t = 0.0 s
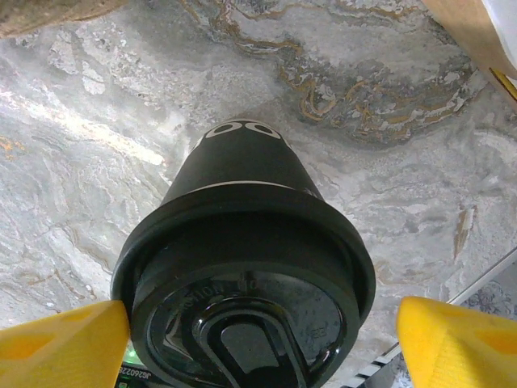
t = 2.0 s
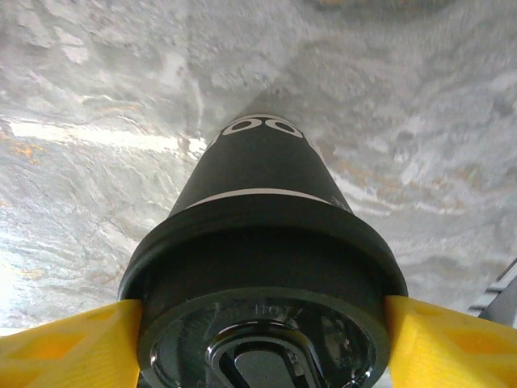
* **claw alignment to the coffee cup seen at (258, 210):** Left: 0.1 cm, up: 3.6 cm.
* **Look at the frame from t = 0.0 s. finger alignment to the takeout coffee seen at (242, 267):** Left: 0.5 cm, up: 2.2 cm.
